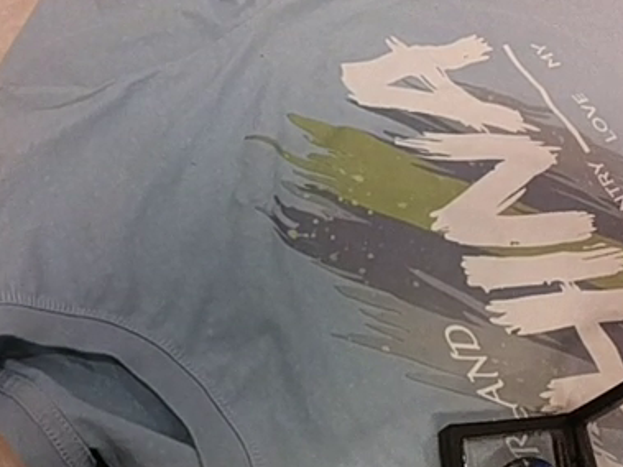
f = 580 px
Give an estimate of the distance between pixel [28, 451] and pixel [117, 51]. Answer in inches. Format: JSON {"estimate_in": 9.0}
Which sits further from the lens, pixel [122, 204] or pixel [99, 35]? Format: JSON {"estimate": "pixel [99, 35]"}
I want to know how far pixel [574, 295] is from the camera. Answer in inches. Format: JSON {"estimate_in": 11.6}
How far is it from pixel [574, 295] over to pixel [99, 35]? Answer in inches. Format: JSON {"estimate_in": 12.4}
pixel [117, 51] vs pixel [607, 32], which is further away
Format: JSON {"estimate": "pixel [607, 32]"}
